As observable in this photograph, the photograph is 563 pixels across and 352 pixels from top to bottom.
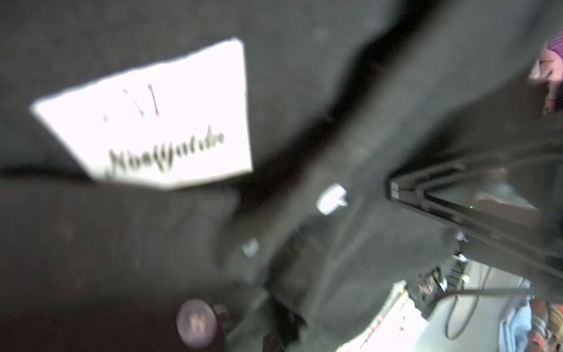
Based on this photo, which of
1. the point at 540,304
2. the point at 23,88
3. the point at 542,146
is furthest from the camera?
the point at 540,304

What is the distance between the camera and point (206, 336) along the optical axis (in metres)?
0.111

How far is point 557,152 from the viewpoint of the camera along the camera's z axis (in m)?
0.117

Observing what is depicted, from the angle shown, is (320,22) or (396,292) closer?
(320,22)

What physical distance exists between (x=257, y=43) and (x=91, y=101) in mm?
46

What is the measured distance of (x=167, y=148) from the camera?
82 mm

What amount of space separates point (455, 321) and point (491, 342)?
239 millimetres

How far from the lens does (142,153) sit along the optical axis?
79 mm

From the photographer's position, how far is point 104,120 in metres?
0.069

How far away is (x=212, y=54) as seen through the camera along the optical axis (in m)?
0.074

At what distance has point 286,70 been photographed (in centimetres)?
8.5

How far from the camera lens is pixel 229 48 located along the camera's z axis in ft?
0.248

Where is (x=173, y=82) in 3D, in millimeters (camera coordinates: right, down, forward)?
(-30, -24, 73)

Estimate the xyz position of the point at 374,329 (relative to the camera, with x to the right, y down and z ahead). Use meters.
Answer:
(0.085, 0.135, 0.258)

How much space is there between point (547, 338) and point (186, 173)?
30.08 inches

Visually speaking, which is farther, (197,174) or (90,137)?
(197,174)

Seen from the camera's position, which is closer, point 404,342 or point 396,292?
point 396,292

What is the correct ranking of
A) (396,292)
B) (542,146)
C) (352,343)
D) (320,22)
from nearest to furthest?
1. (320,22)
2. (542,146)
3. (352,343)
4. (396,292)

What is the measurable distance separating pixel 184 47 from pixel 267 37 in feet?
0.075

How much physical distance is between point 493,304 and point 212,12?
2.049ft

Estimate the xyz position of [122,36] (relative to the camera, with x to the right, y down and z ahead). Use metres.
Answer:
(-0.038, -0.031, 0.062)

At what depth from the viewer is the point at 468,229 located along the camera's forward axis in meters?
0.142

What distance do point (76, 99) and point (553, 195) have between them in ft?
0.585
